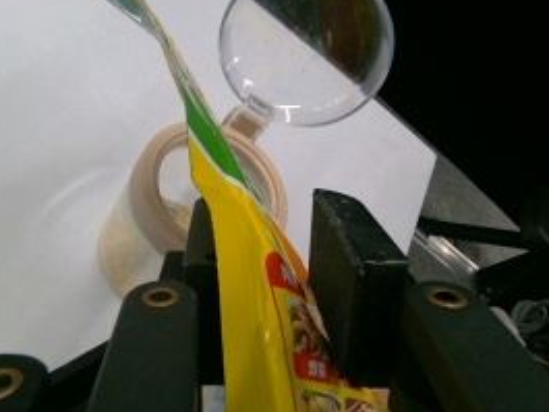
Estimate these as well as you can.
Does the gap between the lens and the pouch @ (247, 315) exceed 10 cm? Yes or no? No.
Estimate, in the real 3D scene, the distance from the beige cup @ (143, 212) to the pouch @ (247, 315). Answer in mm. Just about 128 mm.
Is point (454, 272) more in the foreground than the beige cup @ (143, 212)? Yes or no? No.
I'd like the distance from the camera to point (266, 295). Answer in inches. It's roughly 3.5 in from the lens.
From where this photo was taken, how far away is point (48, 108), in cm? Roughly 29.2 cm from the viewpoint.
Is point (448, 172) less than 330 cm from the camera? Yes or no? Yes.
